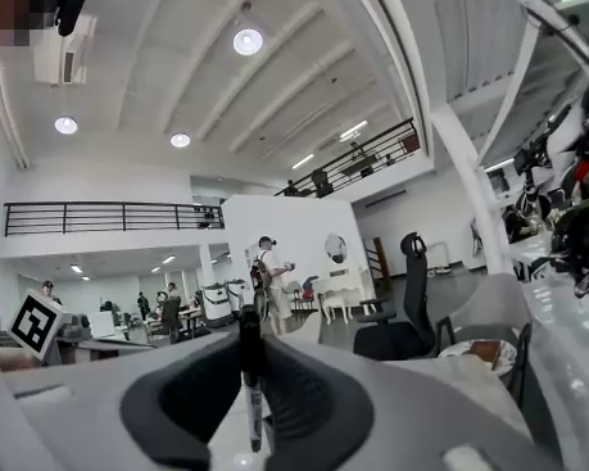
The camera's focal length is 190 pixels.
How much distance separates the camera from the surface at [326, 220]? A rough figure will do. 4.1 m.
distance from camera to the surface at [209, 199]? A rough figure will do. 6.9 m.
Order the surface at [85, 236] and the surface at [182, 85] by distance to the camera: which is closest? The surface at [85, 236].
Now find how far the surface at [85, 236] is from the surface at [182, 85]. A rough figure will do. 4.7 m.
